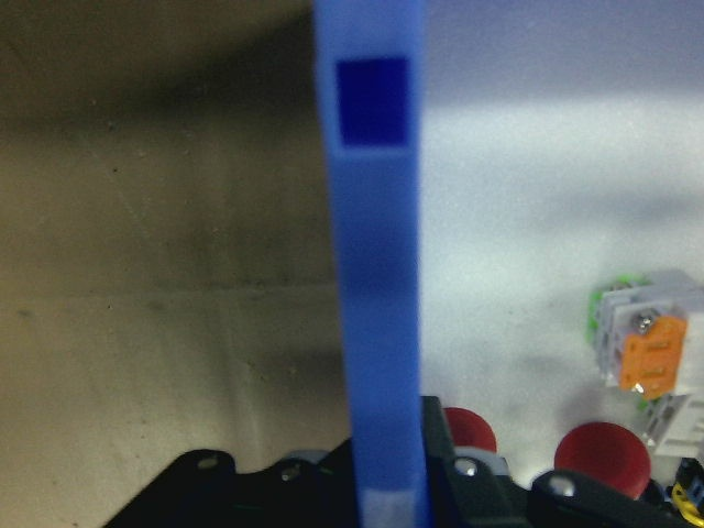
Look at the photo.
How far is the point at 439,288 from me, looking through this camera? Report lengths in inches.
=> 7in.
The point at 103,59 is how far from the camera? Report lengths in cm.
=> 18cm.
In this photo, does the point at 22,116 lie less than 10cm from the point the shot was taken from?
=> No.
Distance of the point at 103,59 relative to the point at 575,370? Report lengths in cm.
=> 21cm.
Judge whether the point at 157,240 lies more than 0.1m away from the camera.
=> Yes.
